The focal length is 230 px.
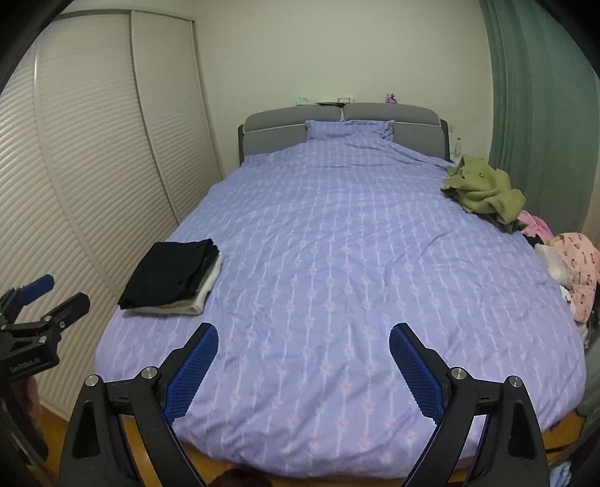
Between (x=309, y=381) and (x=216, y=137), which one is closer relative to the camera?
(x=309, y=381)

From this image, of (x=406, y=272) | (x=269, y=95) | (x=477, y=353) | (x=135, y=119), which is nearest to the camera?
(x=477, y=353)

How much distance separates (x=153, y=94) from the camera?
1.179 meters

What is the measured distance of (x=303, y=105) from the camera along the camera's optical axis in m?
1.740

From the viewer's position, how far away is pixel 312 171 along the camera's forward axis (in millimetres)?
1345

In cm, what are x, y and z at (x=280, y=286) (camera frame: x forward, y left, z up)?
(65.7, 6.4, -8.4)

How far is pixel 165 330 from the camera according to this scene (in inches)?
22.54

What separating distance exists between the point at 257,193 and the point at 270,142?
0.876 meters

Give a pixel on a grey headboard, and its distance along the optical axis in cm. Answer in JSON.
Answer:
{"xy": [369, 112], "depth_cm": 160.6}

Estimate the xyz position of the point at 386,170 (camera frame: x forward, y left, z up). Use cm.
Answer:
(127.8, -51.0, 52.8)

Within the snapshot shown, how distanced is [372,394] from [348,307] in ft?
0.766

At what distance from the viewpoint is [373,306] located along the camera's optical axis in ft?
1.861

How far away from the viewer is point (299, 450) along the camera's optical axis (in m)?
0.345

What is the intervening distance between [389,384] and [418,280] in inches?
12.80

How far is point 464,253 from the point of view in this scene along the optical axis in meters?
0.663

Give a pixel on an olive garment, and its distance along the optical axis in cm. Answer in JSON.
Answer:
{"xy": [483, 191], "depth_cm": 80.4}

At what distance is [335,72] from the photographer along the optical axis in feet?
5.194

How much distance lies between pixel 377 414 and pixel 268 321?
0.349m

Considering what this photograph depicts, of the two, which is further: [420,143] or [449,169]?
[420,143]
